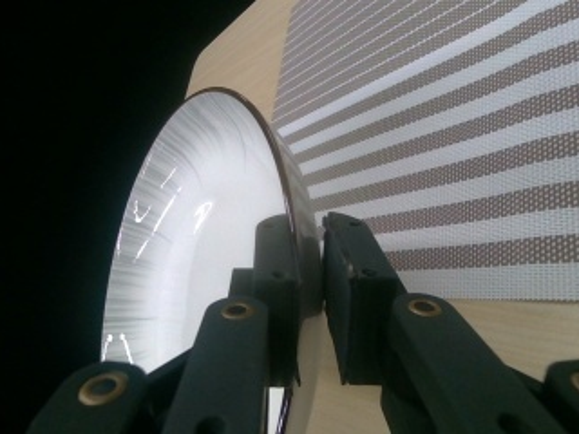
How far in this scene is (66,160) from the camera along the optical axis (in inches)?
45.77

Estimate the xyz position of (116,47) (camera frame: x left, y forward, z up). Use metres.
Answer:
(0.539, 1.195, 0.527)

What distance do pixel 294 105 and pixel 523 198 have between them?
217mm

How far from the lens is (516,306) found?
17.0 centimetres

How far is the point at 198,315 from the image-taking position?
7.81 inches

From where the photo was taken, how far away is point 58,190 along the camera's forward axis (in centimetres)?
115.9

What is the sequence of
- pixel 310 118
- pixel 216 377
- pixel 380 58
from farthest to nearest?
pixel 310 118, pixel 380 58, pixel 216 377

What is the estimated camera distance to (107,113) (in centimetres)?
120.6

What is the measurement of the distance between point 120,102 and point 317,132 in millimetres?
1110

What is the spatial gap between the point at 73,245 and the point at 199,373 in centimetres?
128.3

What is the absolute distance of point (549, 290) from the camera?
161 millimetres

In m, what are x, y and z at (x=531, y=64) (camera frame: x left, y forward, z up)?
(-0.117, 0.194, 0.074)

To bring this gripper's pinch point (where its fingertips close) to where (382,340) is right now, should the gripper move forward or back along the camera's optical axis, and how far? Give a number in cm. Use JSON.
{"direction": "back", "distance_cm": 3.5}

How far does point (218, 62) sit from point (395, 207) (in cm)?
39.1

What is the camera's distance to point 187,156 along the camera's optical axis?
207 mm

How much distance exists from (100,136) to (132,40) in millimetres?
321

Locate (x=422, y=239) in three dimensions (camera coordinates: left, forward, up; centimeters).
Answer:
(-7.0, 21.2, -1.2)

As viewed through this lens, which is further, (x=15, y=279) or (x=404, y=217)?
(x=15, y=279)

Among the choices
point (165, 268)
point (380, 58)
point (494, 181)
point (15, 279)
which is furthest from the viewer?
point (15, 279)

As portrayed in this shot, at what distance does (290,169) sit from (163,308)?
132mm

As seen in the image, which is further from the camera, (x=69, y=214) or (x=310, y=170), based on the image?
(x=69, y=214)

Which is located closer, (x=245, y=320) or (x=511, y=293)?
(x=245, y=320)

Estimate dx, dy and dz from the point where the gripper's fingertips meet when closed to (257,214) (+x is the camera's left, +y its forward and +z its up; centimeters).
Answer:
(1.9, 6.9, 0.8)

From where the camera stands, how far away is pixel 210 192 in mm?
207

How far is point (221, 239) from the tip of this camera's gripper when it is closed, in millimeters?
95

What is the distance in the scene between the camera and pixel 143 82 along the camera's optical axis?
1.25 metres

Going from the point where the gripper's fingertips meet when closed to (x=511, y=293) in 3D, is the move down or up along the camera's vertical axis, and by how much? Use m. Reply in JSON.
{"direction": "down", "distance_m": 0.026}
